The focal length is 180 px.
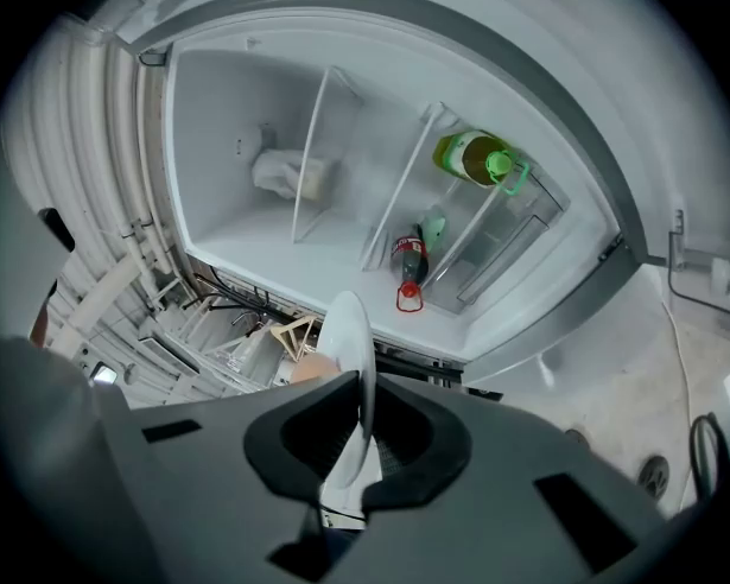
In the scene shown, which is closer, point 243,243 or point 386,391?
point 386,391

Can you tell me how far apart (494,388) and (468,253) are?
0.38 metres

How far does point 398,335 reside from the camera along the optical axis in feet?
1.31

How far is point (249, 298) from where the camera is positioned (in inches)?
28.77

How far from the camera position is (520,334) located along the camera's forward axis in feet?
1.04

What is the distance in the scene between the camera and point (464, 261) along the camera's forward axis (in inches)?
15.50

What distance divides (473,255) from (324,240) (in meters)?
0.40

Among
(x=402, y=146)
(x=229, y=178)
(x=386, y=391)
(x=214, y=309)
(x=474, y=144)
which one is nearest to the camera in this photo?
(x=386, y=391)

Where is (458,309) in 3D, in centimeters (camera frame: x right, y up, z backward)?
(25.6, -4.8, -45.6)

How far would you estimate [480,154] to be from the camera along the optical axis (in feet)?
0.74

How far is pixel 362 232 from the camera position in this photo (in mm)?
620

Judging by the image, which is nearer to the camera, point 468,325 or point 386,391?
point 386,391

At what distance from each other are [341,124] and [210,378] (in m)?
2.41

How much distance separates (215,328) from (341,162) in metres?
1.33

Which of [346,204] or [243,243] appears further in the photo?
[346,204]

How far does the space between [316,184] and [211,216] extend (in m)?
0.29

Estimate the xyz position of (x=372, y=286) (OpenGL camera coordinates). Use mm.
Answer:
(18, 14, -457)

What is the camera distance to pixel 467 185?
0.45m

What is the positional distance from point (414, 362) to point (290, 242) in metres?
0.82

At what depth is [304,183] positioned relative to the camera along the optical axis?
0.44 m

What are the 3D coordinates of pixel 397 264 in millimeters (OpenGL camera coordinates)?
(85, 74, -466)

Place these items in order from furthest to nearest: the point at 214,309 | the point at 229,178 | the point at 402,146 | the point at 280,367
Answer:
the point at 280,367 > the point at 214,309 > the point at 402,146 > the point at 229,178

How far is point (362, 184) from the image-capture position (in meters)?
0.57
